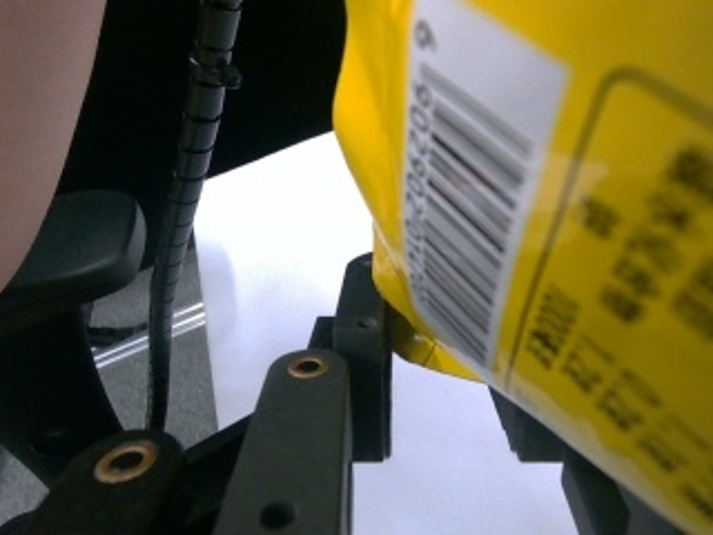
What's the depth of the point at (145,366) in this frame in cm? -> 117.4 centimeters.
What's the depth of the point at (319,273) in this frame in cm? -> 30.0 centimeters.
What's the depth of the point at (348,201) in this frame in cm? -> 34.4 centimeters.
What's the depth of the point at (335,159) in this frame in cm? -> 38.7 centimeters.
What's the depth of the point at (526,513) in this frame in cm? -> 17.5 centimeters.
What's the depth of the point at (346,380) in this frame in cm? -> 7.3 centimeters.
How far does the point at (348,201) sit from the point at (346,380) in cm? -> 27.8 centimeters.
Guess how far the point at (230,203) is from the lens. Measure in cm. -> 38.1 centimeters.
